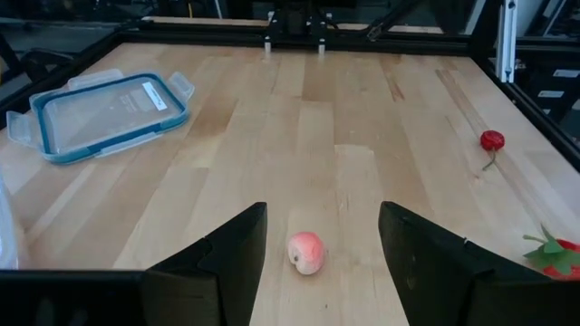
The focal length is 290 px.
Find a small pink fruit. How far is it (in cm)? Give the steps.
Pixel: (304, 244)
Edges: (305, 232), (305, 274)
Apparent size = 274 - 232 = 42 px
Physical size ~ 3.3 cm
Depth = focal length * physical size / apparent size = 290 * 3.3 / 42 = 22.8 cm
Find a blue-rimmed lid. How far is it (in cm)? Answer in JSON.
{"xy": [100, 118], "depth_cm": 38.8}
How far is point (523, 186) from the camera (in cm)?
31.5
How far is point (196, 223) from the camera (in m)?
0.273
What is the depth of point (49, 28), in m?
3.088
